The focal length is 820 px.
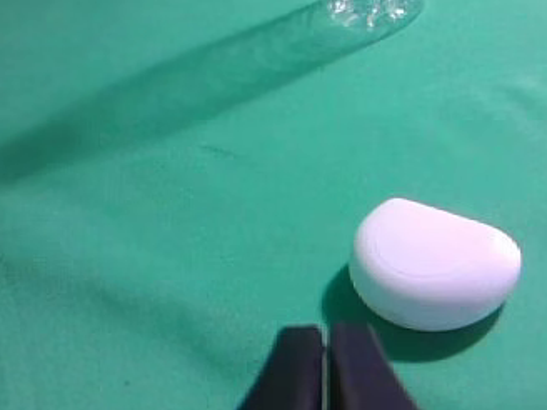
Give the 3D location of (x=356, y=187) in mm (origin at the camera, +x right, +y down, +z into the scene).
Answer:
(35, -7, 349)

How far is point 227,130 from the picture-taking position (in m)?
0.396

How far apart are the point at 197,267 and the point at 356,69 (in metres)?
0.136

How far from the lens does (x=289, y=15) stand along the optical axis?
456mm

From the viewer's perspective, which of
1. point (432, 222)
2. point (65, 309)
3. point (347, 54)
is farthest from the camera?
point (347, 54)

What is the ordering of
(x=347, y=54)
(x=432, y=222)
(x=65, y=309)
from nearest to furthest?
1. (x=432, y=222)
2. (x=65, y=309)
3. (x=347, y=54)

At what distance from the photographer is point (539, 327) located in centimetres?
27.9

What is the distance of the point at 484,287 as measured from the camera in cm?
26.8

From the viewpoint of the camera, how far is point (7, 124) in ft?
1.460

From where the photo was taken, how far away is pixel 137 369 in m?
0.312

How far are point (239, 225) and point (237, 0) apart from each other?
18.5 cm

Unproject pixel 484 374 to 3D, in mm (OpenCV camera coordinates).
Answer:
(70, 56, 273)

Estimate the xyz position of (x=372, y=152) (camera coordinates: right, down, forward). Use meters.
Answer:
(0.044, -0.023, 0.361)

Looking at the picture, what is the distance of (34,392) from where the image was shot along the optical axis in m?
0.318

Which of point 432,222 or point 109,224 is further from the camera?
point 109,224

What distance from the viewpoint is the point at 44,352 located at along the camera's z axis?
12.99 inches

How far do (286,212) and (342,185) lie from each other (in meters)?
0.027

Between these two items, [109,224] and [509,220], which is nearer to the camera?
[509,220]

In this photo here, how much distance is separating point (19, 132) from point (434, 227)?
0.248 metres

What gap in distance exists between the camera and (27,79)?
473 mm

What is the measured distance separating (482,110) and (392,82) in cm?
5.0

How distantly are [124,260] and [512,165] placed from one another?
16.8 centimetres
